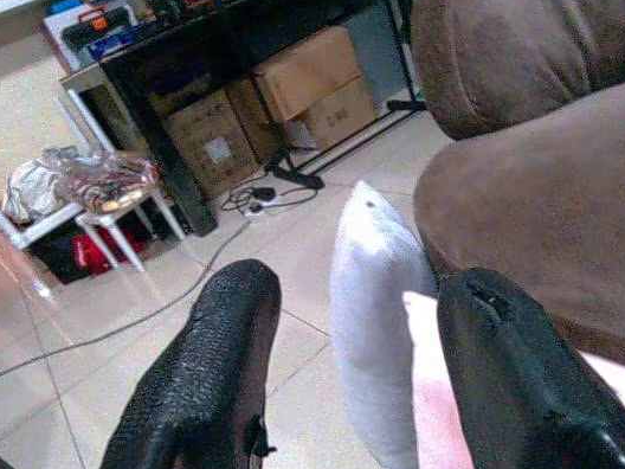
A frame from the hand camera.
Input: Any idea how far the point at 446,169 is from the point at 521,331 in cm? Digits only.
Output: 65.0
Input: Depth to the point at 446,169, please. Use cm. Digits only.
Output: 68.9
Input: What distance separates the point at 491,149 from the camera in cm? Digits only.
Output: 65.9
